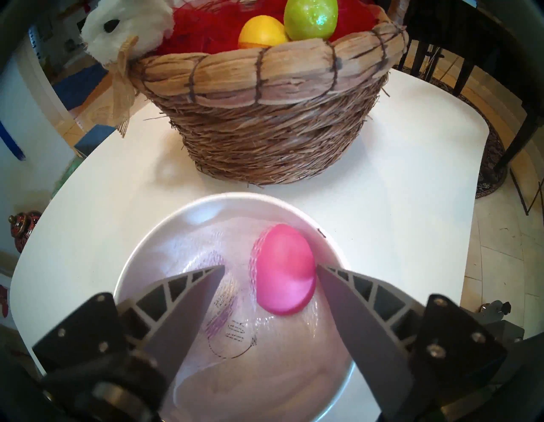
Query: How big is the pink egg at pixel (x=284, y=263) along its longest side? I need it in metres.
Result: 0.051 metres.
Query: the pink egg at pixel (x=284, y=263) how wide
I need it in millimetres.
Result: Approximately 33 millimetres.
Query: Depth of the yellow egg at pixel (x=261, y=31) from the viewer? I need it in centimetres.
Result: Somewhere near 12.0 centimetres.
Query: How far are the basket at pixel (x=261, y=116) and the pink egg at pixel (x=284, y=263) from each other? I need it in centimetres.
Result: It comes to 8.6 centimetres.
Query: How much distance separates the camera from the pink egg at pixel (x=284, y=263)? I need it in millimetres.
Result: Roughly 111 millimetres from the viewpoint.
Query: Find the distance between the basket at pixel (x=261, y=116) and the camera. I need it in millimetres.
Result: 121 millimetres or so.
